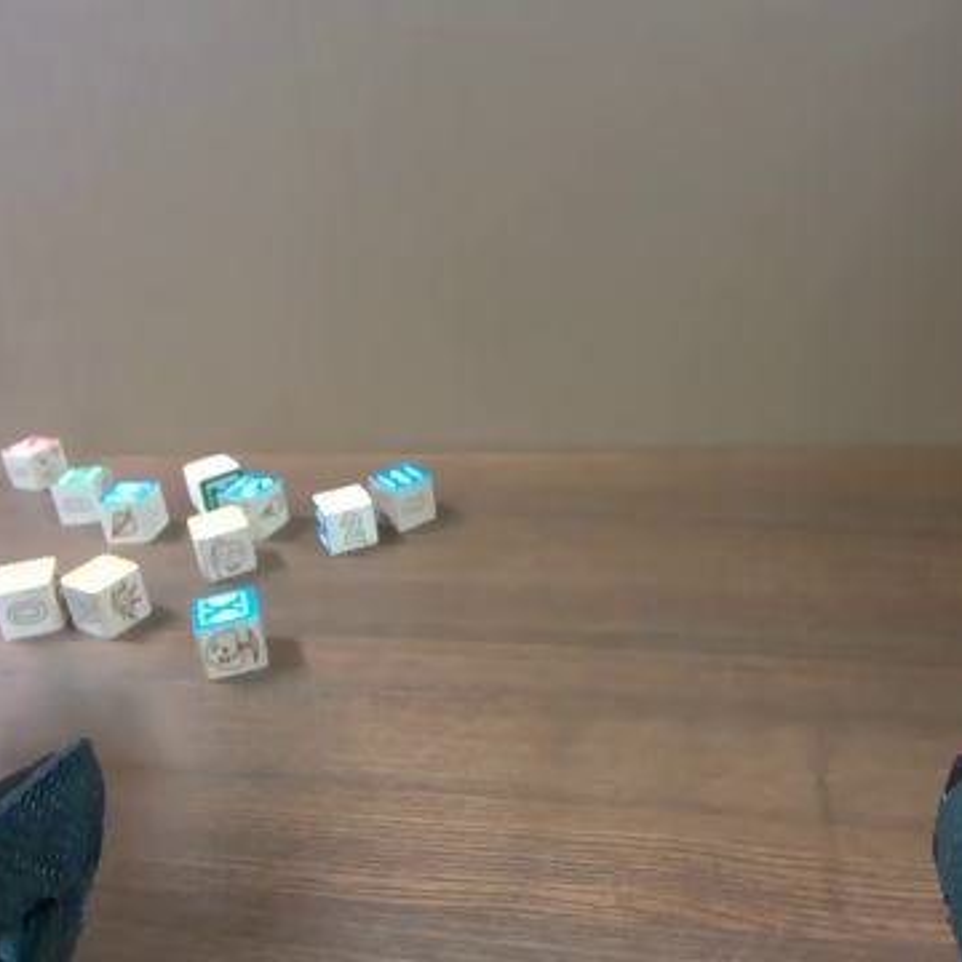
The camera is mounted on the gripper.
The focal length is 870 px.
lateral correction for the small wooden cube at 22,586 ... left
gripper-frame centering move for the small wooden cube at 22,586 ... 26.2 cm left, 16.6 cm down
